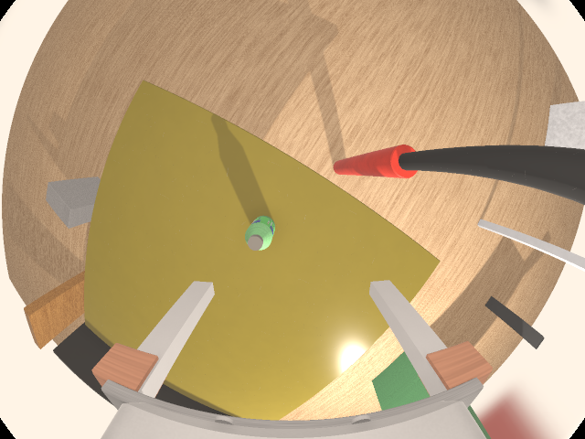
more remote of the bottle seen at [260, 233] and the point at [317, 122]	point at [317, 122]
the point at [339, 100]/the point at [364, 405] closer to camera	point at [339, 100]
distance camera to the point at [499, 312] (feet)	4.4
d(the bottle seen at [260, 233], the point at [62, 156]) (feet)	8.0
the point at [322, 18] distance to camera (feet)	3.5
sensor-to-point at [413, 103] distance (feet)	4.0
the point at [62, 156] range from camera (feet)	4.1
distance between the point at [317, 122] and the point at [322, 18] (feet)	2.7
